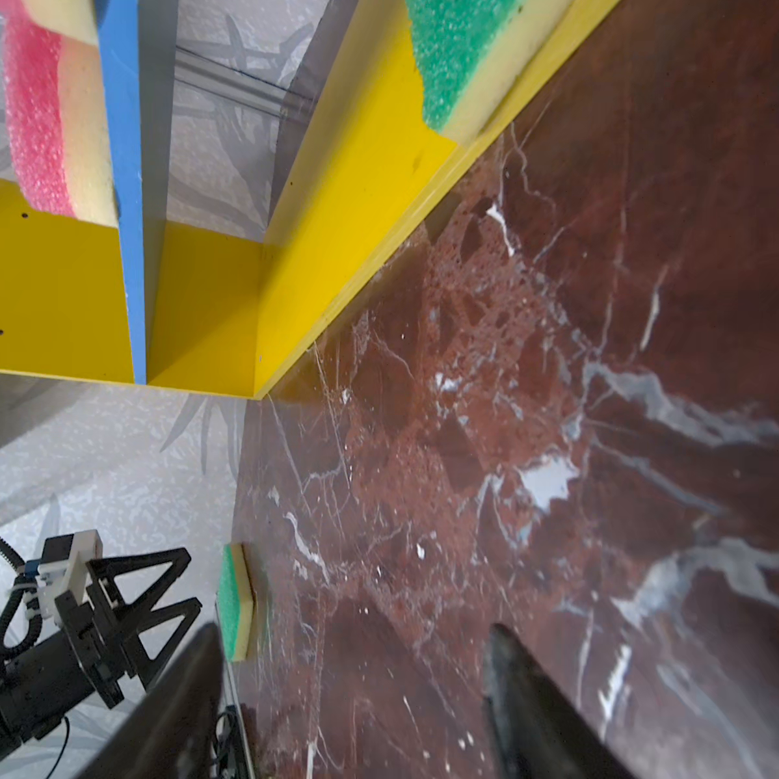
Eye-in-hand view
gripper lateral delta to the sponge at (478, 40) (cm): 5 to the right
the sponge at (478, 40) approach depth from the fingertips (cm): 12
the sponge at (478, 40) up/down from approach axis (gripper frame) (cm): 12 up
